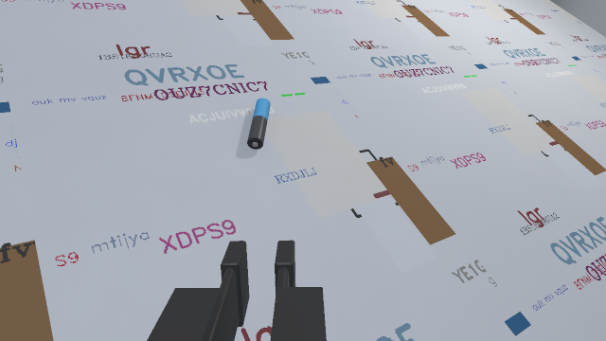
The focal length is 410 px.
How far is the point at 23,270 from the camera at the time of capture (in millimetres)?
178

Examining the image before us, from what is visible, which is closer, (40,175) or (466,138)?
(40,175)

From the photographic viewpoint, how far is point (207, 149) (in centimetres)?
25.8

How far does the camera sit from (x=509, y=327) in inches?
9.19

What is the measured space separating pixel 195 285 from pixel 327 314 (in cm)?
6.6

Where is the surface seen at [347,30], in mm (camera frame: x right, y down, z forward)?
(47, -147, 432)

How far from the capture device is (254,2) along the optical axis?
0.41 meters

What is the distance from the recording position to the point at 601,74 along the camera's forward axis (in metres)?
0.58

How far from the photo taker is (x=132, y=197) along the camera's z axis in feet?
0.72

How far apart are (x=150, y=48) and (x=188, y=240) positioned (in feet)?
0.56

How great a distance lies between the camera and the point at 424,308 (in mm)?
225

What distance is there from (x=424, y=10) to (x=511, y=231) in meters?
0.36

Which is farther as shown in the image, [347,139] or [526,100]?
[526,100]

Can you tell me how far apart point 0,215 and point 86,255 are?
4.4 centimetres

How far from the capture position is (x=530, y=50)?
0.56m

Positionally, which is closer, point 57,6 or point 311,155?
point 311,155

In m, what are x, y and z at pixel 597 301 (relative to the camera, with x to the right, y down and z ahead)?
(0.192, 0.086, 0.268)
